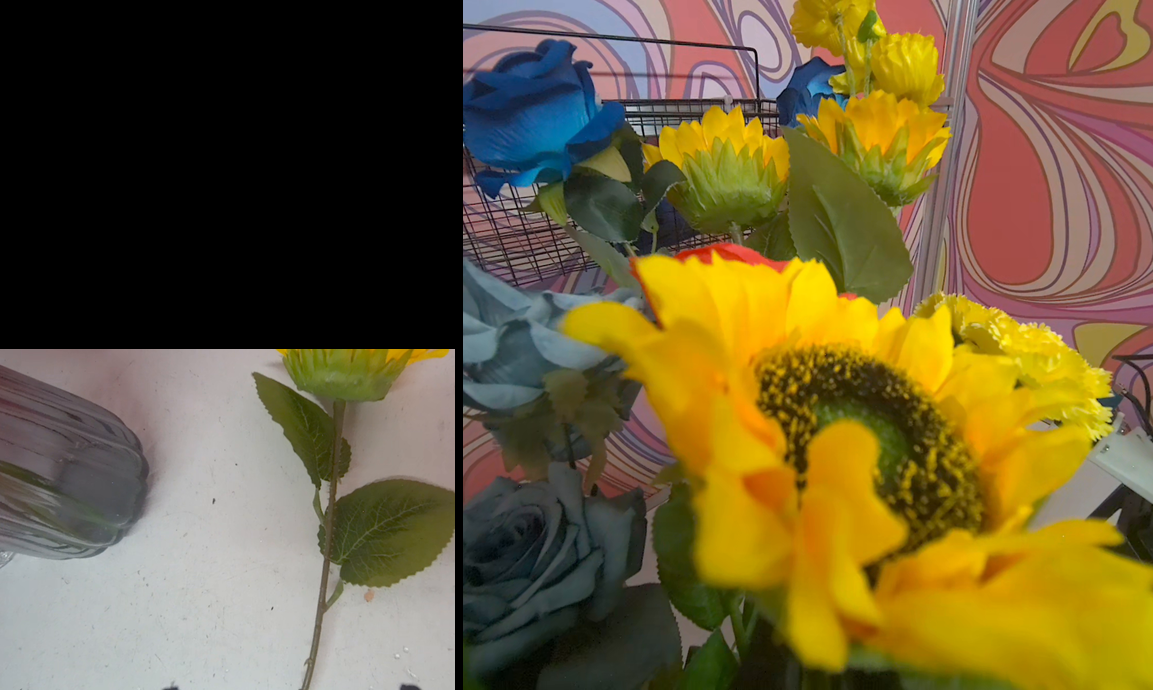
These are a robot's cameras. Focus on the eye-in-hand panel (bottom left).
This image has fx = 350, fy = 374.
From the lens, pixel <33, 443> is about 8 inches away.
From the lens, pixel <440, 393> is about 8 inches away.
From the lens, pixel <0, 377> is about 8 inches away.
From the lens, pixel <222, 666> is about 9 inches away.
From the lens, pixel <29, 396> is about 8 inches away.
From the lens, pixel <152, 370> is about 11 inches away.
